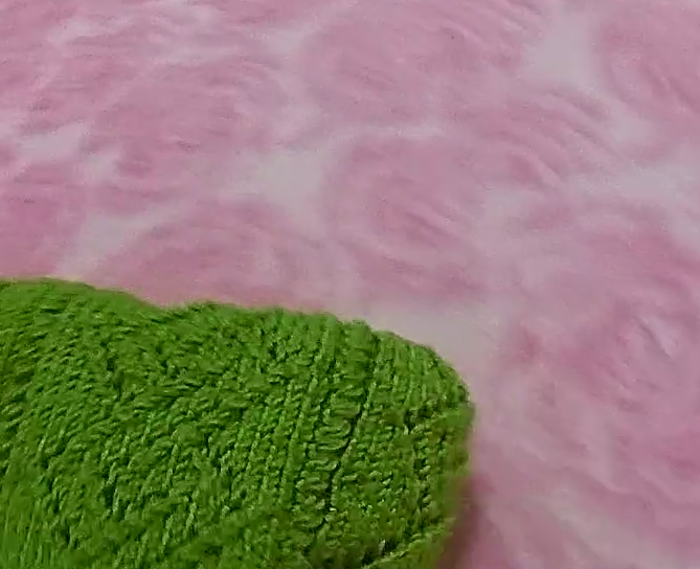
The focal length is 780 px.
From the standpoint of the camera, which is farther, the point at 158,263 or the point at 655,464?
the point at 158,263

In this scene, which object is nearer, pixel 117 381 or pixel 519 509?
pixel 117 381

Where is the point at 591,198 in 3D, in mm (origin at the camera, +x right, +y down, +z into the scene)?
(94, -36, 299)

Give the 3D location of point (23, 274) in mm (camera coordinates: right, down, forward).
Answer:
(-153, -9, 347)

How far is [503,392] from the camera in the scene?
0.791ft

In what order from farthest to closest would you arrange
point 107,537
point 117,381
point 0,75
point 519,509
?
point 0,75
point 519,509
point 117,381
point 107,537

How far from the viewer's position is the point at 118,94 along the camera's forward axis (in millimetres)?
443

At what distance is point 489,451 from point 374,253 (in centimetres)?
10.2

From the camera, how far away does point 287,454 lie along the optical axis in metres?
0.155

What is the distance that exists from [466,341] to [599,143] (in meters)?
0.121

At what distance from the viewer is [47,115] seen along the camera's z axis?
452 millimetres

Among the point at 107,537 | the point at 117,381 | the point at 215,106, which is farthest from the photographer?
the point at 215,106

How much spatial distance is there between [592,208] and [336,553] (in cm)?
19.6

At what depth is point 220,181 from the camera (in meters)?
0.357

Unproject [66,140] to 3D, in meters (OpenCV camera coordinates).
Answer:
(-0.160, -0.086, 0.422)

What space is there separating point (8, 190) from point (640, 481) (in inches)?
13.87

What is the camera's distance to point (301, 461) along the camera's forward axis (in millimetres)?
154

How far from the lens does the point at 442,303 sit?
275 mm

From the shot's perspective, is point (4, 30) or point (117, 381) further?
point (4, 30)

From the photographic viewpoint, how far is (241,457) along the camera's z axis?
0.155m

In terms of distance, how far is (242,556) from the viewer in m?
0.144

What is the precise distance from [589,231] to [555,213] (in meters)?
0.017
